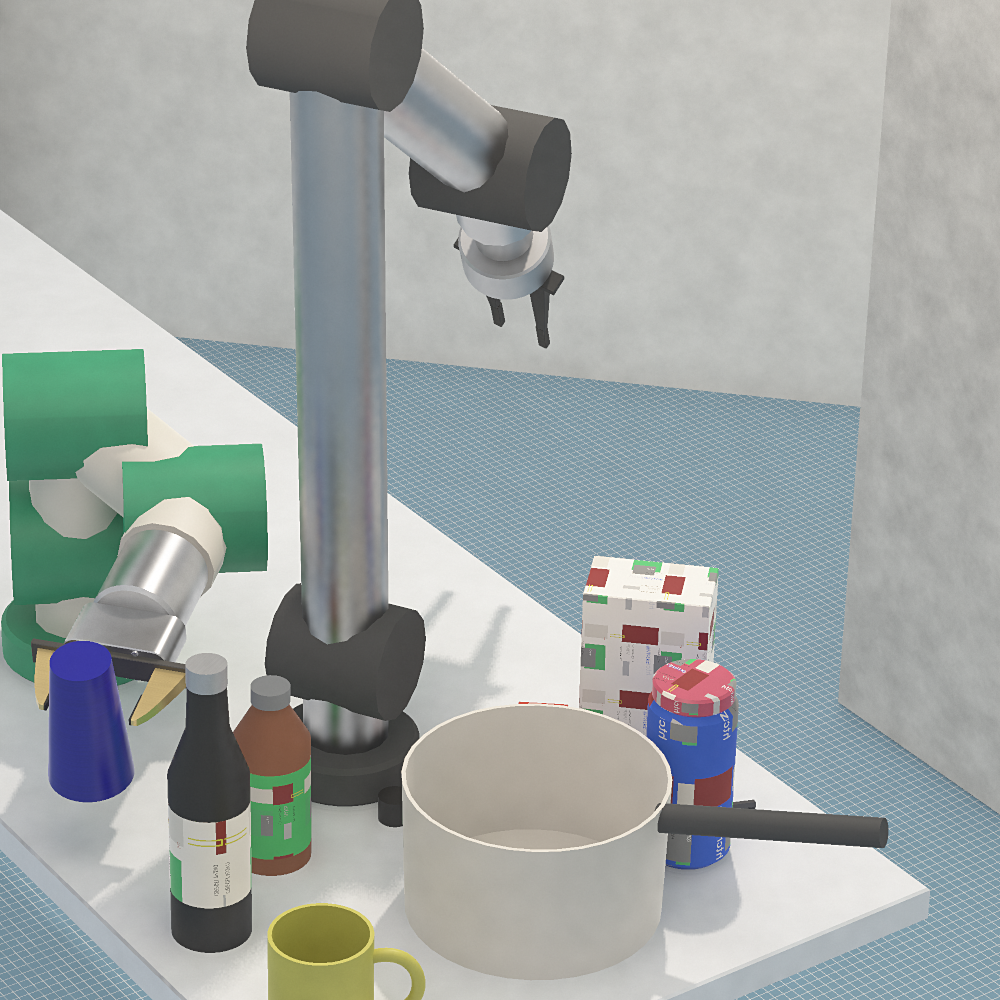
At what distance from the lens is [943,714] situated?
4.275 metres

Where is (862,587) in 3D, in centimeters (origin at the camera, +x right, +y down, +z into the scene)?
(42.2, 10.2, 433.9)

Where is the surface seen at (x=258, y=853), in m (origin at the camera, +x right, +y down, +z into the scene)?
(-0.183, 0.268, 2.824)

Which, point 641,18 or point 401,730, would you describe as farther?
point 641,18

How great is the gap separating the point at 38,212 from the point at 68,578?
225.8 centimetres

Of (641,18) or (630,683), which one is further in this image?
(641,18)

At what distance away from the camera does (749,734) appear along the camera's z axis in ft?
14.374

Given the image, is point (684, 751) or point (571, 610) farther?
point (571, 610)

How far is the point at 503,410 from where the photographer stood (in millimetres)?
5090

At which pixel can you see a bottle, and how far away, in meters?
(277, 778), 2.790 meters

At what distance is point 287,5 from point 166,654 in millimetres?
519

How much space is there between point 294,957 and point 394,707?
0.294 meters

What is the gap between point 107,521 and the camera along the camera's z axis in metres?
3.013

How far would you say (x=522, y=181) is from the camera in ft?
9.167

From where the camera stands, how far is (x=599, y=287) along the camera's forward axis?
5107 millimetres

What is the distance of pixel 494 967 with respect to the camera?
2.723 m

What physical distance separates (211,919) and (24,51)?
2.577 metres

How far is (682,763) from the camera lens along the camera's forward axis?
2799 millimetres
